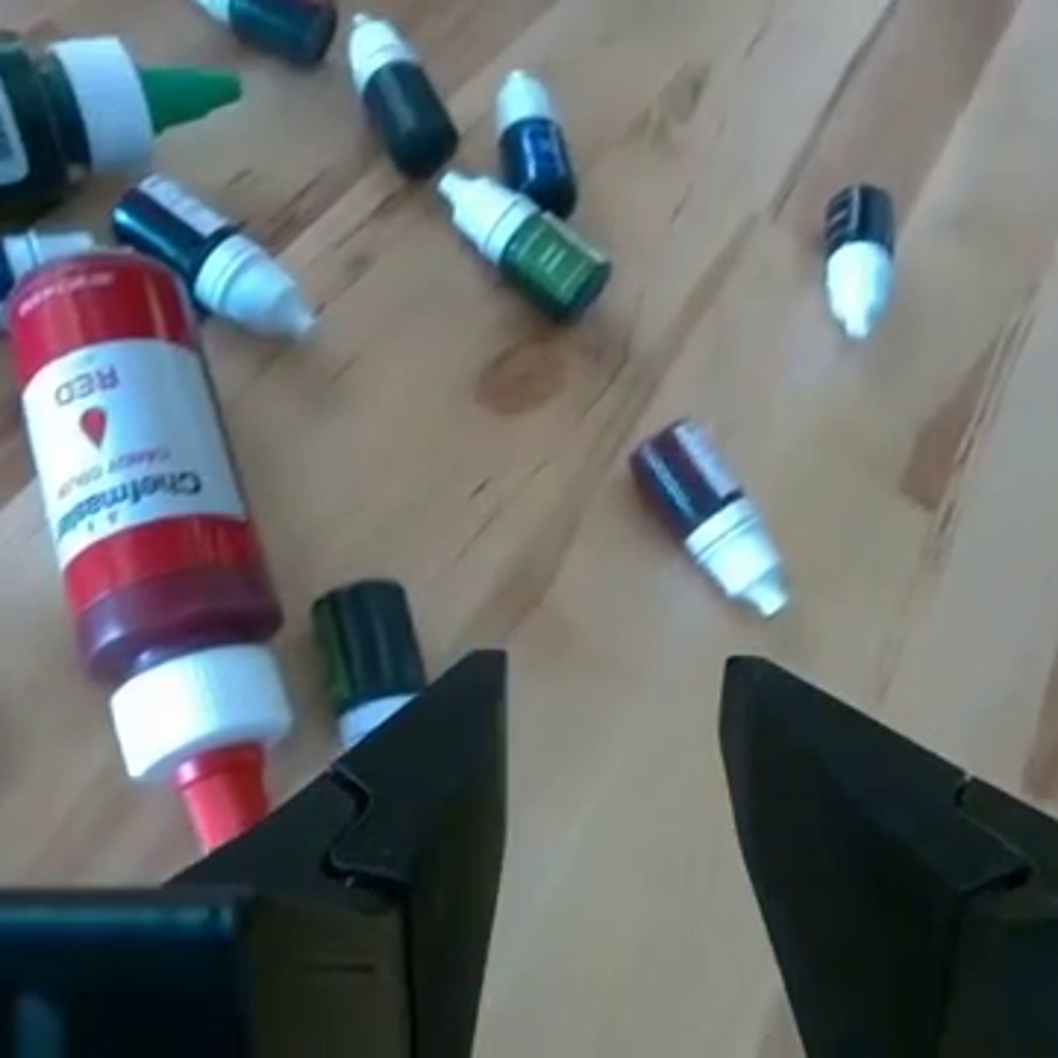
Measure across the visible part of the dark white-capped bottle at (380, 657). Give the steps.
Real span: about 1.8 cm
Opposite edges: (324, 671), (418, 648)
Span in the image = sqrt((418 - 324)^2 + (671 - 648)^2) = 97 px
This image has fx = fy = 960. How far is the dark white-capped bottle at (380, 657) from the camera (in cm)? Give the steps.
Depth = focal length * real span / span in the image = 960 * 1.8 / 97 = 17.8 cm
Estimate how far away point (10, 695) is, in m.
0.176
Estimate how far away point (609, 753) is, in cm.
20.5
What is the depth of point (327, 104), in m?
0.261
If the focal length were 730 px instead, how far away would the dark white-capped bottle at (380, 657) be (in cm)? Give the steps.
Depth = focal length * real span / span in the image = 730 * 1.8 / 97 = 13.5 cm
